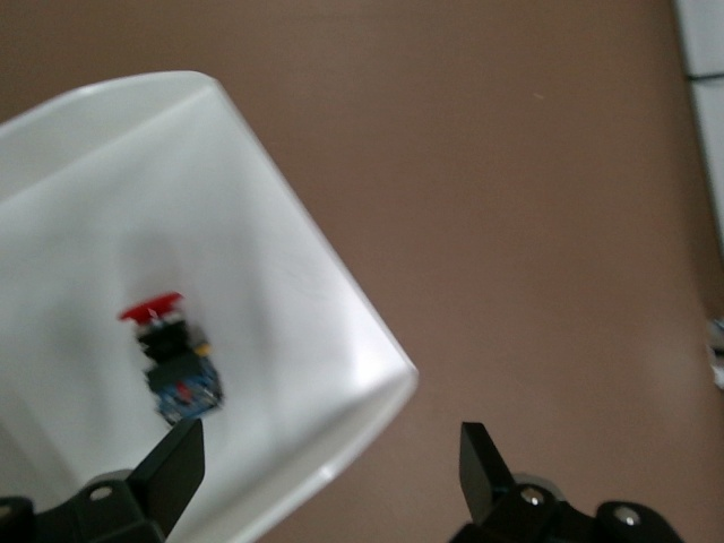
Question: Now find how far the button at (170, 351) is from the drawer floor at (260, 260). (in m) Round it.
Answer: Approximately 0.08 m.

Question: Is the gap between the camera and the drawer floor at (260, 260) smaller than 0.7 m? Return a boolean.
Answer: true

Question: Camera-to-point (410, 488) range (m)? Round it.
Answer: Approximately 0.44 m.

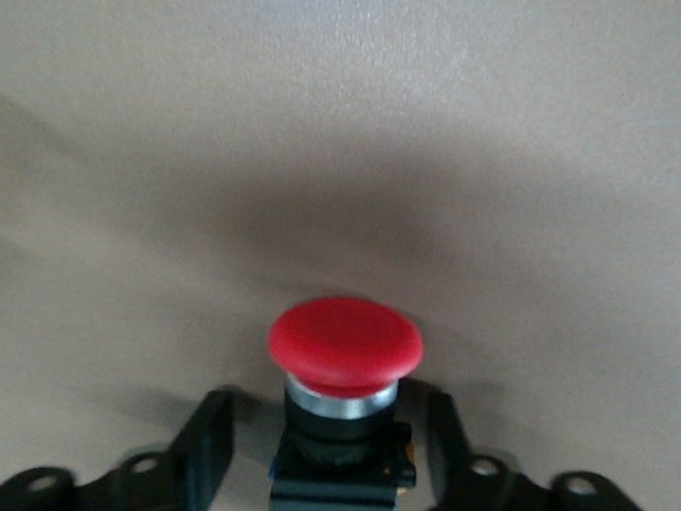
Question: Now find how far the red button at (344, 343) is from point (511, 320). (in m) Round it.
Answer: Approximately 0.05 m.

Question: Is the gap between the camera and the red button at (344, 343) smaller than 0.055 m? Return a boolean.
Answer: false

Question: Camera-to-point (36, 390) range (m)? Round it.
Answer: Approximately 0.16 m.

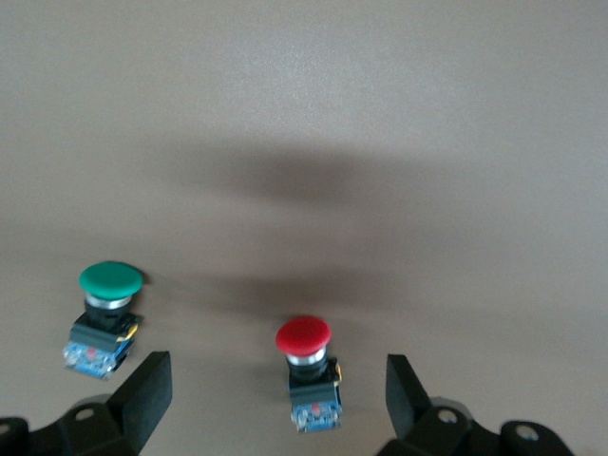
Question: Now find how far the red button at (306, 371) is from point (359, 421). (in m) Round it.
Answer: Approximately 0.08 m.

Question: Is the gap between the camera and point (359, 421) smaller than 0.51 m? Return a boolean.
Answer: true

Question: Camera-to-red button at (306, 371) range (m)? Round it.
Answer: Approximately 0.25 m.

